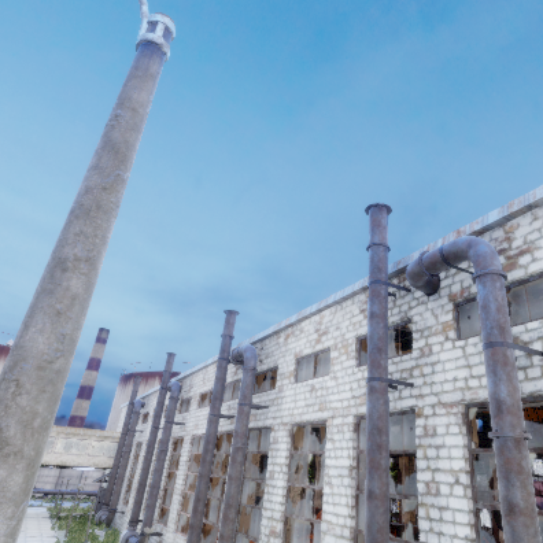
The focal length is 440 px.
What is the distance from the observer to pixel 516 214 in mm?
9810

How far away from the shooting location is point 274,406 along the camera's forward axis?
1956 cm

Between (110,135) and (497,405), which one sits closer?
(110,135)

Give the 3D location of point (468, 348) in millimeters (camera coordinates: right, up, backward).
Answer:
(4885, -1900, -10441)

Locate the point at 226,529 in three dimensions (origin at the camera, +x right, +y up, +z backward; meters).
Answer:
(-1.54, -9.85, -18.07)

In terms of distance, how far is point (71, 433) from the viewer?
50.8 meters

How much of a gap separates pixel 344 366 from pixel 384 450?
448cm

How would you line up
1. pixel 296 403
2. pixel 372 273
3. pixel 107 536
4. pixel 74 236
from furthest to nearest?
pixel 107 536 → pixel 296 403 → pixel 372 273 → pixel 74 236

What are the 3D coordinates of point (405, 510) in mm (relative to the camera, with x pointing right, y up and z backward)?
(10641, -18548, -34673)

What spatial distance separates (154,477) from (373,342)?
23350mm

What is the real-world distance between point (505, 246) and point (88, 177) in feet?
32.0

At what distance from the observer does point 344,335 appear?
51.9 ft

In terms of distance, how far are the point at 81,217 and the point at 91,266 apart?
363 millimetres

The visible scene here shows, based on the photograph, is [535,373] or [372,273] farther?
[372,273]

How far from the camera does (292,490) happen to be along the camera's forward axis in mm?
17871

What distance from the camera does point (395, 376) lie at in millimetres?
12719

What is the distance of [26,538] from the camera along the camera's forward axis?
117 ft

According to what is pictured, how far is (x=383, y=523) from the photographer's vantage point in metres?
10.4

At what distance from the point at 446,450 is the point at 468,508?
1253 mm

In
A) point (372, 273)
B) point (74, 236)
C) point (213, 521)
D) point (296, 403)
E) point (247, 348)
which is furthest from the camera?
point (213, 521)

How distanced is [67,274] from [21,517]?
4.45 ft

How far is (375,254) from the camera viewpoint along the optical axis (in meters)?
13.1

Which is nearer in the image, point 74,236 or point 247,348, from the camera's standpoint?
point 74,236
